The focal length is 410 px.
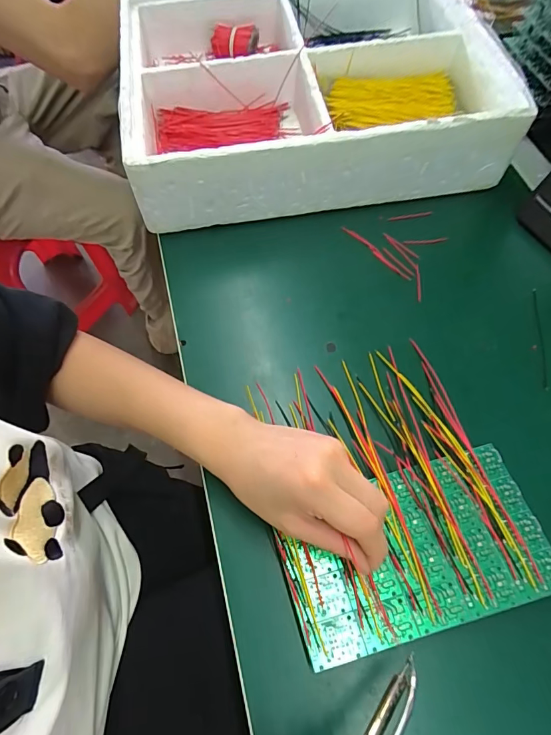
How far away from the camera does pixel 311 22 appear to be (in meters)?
0.561

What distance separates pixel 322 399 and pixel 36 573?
0.230 m

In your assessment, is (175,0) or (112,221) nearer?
(175,0)

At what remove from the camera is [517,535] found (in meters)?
0.275

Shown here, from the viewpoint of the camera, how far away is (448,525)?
0.910ft

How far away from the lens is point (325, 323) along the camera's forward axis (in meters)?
0.387

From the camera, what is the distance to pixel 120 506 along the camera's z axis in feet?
1.357

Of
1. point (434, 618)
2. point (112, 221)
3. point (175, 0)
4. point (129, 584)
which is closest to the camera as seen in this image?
point (434, 618)

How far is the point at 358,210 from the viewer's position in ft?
1.499

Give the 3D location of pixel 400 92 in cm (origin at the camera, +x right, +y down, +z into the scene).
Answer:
(13.7, -29.7, 48.9)

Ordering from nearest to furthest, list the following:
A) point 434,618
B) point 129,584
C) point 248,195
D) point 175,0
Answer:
1. point 434,618
2. point 129,584
3. point 248,195
4. point 175,0

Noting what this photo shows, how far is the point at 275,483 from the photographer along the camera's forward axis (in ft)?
0.786

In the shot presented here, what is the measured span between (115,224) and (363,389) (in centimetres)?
63.1

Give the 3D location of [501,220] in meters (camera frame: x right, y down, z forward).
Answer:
(0.230, -0.146, 0.445)

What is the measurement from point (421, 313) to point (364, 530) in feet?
0.746

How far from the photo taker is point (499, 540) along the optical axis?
273mm

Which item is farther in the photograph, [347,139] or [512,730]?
[347,139]

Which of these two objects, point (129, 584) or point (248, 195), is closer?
point (129, 584)

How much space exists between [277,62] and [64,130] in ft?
2.835

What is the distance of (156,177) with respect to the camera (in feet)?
1.282

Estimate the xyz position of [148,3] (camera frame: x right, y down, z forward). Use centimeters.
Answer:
(-15.4, -43.2, 53.6)

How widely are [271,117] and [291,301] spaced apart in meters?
0.233

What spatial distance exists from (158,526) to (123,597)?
77mm
